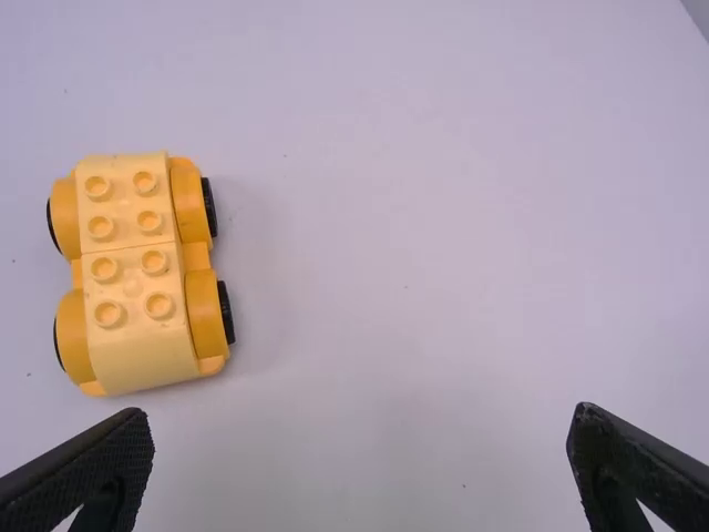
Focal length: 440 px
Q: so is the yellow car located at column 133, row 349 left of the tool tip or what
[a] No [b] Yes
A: b
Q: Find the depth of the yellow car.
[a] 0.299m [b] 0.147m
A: b
